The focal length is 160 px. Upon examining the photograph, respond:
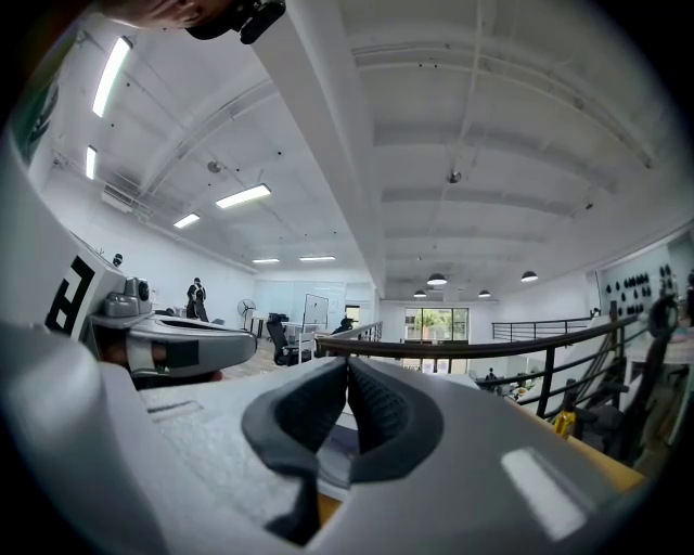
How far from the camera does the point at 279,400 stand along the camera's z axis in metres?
0.05

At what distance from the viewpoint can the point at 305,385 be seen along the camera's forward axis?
6.7 cm

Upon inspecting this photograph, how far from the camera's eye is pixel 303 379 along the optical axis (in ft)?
0.23

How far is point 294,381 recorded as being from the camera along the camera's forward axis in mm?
67

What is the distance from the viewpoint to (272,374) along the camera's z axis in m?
0.07

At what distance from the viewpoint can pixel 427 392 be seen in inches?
2.28

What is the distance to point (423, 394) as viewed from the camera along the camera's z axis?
0.190 feet

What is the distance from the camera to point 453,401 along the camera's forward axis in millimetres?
50

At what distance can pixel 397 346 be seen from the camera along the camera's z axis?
2.889 feet
